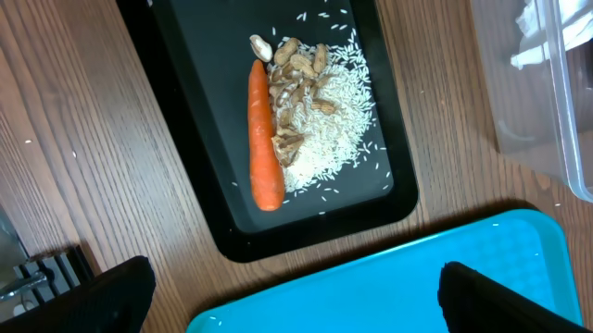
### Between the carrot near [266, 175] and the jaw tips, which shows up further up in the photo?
the carrot near [266, 175]

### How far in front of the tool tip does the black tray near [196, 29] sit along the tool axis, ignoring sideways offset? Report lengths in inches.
8.7 in

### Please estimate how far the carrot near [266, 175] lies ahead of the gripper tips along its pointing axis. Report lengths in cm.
16.6 cm

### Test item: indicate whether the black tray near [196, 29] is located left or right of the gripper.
left

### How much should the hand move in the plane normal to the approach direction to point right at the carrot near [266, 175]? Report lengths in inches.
left: 1.1 in, then down: 2.0 in

